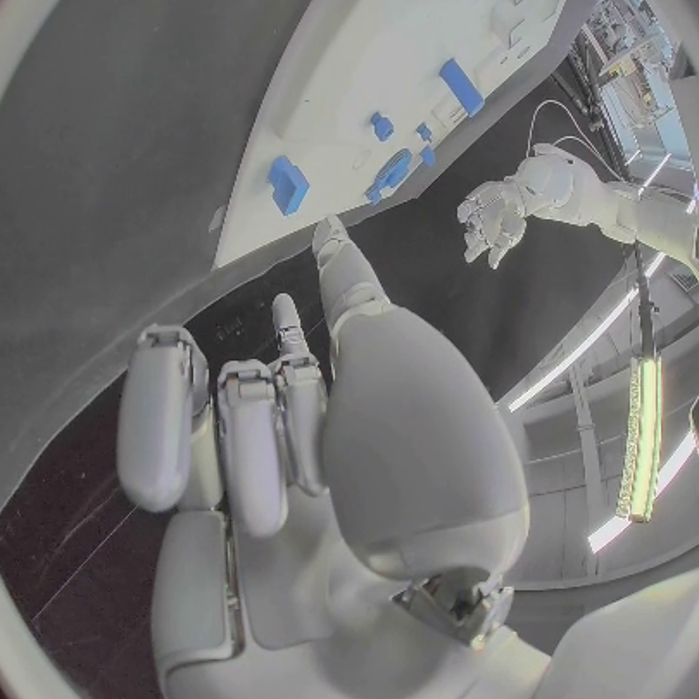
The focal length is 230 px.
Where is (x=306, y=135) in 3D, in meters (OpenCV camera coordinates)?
(-0.024, -0.093, 0.105)

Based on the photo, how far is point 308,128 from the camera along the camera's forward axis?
0.101 metres

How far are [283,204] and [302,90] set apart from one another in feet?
0.203

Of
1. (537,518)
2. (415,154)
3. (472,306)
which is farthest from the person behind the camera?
(537,518)

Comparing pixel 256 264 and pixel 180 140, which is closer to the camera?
pixel 180 140

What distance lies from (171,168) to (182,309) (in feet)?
0.451

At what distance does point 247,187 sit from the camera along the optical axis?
0.127m

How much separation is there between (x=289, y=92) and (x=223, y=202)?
7.5 centimetres

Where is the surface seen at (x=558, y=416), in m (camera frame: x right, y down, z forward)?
(2.739, 0.747, 2.285)

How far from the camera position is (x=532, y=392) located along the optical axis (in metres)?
1.921

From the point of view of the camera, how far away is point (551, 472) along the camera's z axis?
2.104m

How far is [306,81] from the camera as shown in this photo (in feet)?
0.246

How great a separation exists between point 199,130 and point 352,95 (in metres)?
0.082

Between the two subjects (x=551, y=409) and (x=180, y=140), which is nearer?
(x=180, y=140)

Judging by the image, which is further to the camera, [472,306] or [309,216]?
[472,306]

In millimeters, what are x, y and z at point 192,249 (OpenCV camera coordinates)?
(-112, -56, 138)

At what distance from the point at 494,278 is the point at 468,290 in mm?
147

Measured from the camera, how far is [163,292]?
0.142m

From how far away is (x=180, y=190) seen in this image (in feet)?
0.301

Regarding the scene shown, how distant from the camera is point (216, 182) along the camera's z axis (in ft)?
0.357

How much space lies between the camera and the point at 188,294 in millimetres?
178

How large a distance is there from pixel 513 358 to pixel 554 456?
84.76 inches

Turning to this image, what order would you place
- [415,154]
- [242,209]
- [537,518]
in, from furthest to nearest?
[537,518] → [415,154] → [242,209]
